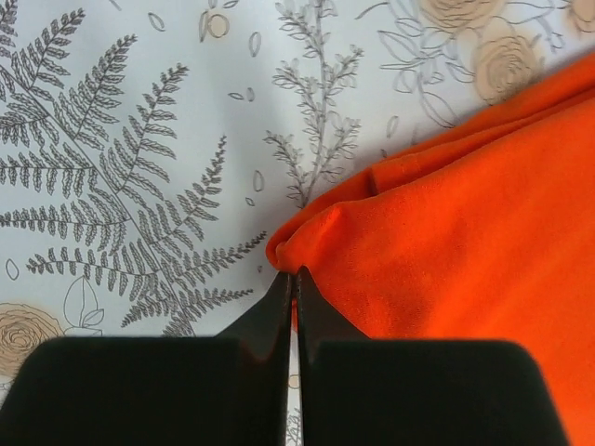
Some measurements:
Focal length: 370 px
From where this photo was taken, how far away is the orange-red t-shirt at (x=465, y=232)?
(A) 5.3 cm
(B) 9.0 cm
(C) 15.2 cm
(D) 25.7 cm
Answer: (C) 15.2 cm
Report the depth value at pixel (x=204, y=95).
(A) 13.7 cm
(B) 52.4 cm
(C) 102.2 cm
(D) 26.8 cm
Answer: (A) 13.7 cm
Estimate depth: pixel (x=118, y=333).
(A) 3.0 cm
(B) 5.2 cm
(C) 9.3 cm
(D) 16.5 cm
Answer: (D) 16.5 cm
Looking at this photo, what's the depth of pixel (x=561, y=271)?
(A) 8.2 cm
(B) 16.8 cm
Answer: (B) 16.8 cm
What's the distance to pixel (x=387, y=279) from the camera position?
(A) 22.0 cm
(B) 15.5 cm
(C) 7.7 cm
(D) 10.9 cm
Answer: (B) 15.5 cm
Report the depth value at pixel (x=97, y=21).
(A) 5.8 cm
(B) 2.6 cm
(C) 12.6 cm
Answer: (C) 12.6 cm
